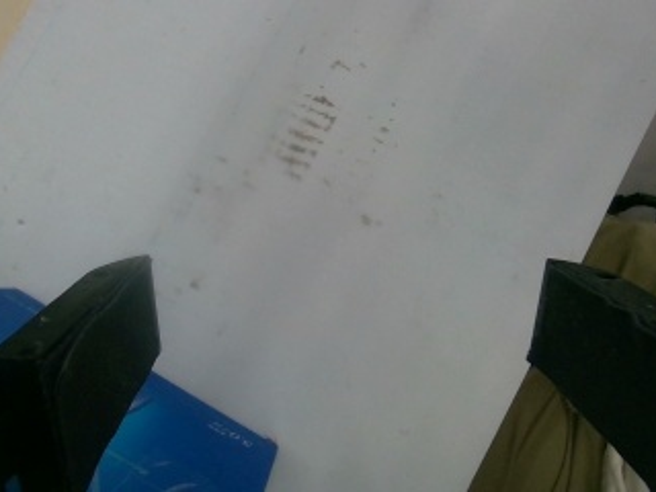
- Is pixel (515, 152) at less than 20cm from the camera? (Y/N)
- N
